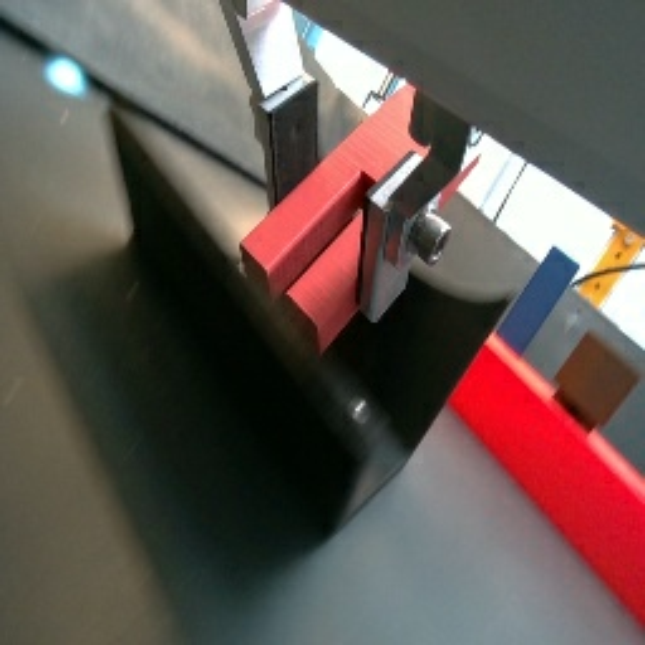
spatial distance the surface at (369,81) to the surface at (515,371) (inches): 117.9
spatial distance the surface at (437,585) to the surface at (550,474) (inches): 7.6
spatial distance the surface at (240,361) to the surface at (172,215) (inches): 1.5
